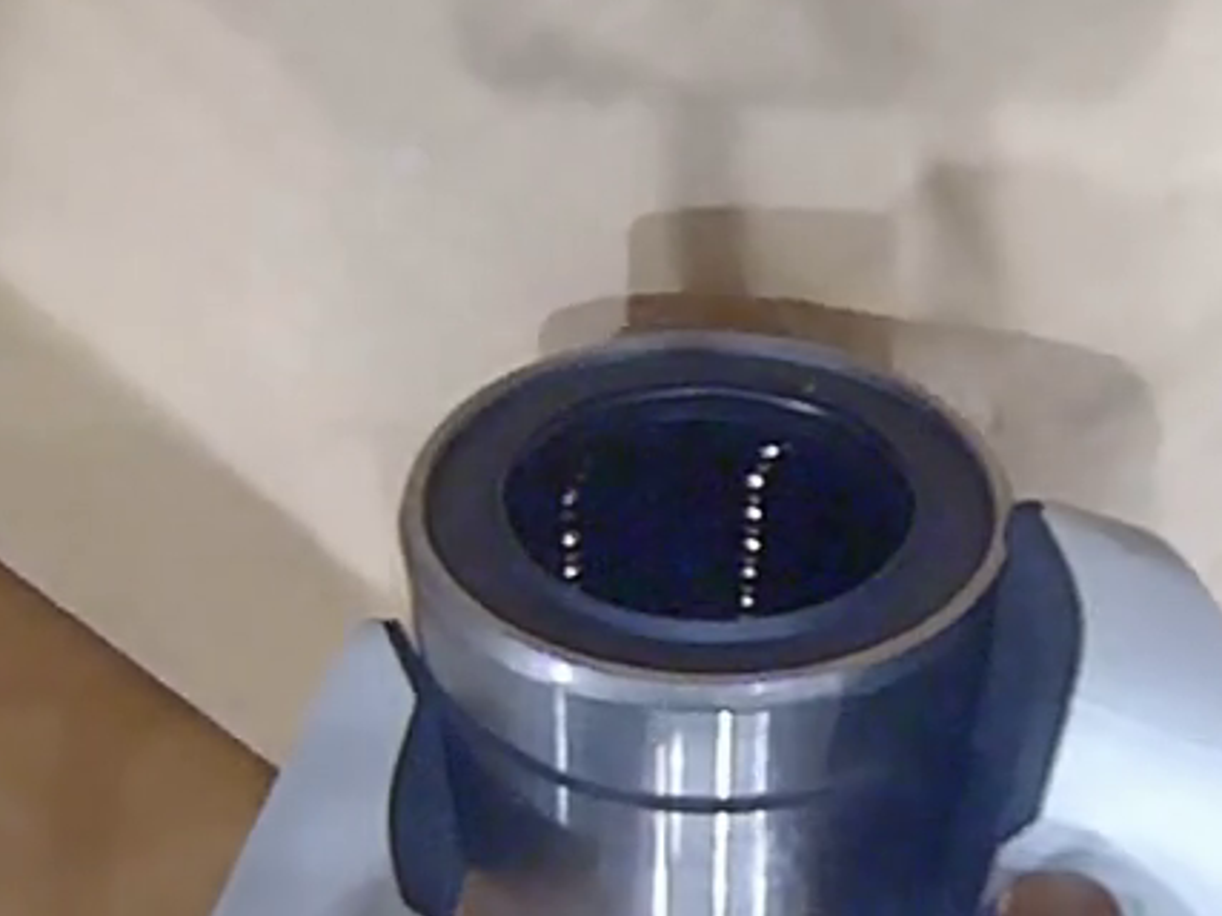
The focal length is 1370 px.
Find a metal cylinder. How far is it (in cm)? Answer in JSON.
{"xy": [693, 571], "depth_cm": 12.1}
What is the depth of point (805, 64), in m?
0.130
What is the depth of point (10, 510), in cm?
18.0
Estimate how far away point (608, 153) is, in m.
0.139
